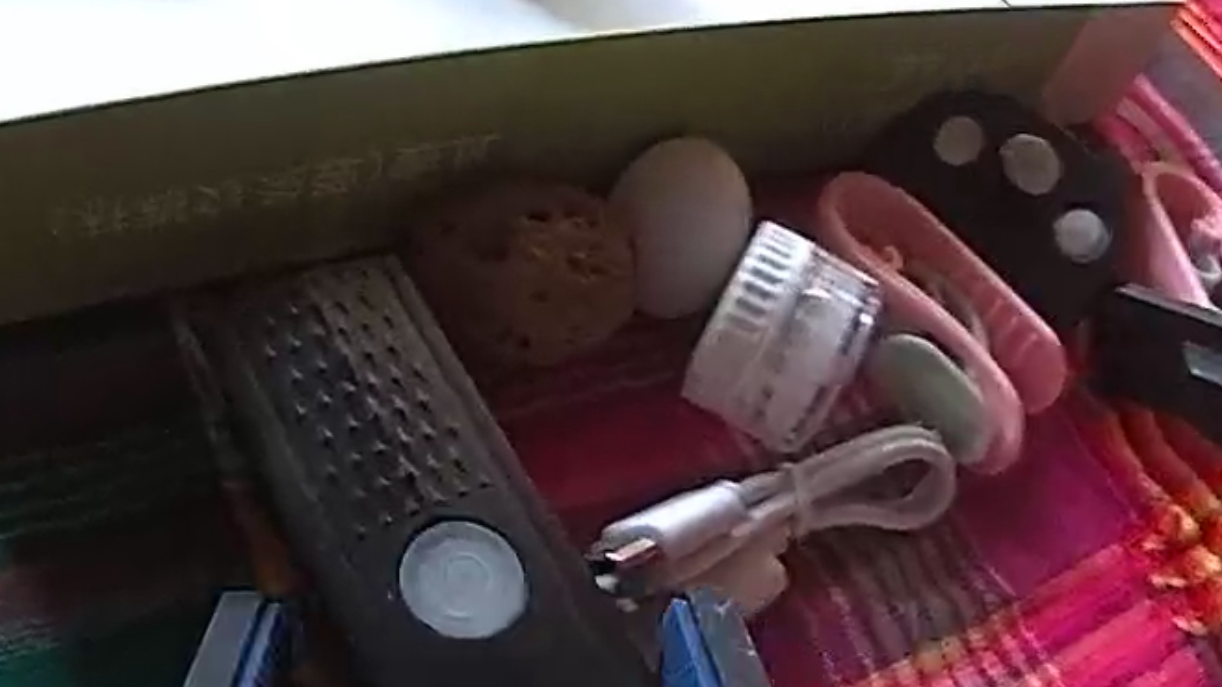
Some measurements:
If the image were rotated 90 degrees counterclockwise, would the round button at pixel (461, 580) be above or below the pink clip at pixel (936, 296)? below
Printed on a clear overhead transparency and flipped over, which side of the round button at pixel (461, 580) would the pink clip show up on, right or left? left
